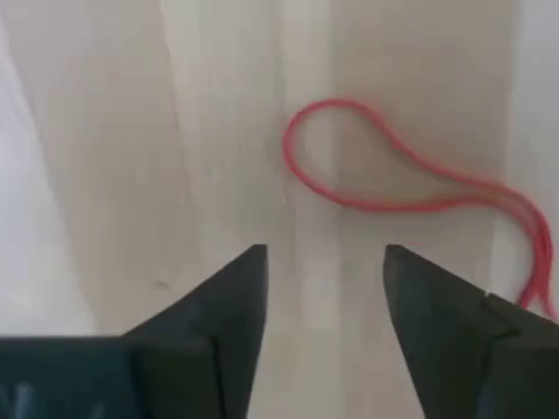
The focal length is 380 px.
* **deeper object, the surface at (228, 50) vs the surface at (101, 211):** The surface at (101, 211).
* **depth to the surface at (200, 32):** 0.103 m.
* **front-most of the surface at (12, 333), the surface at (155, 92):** The surface at (155, 92).
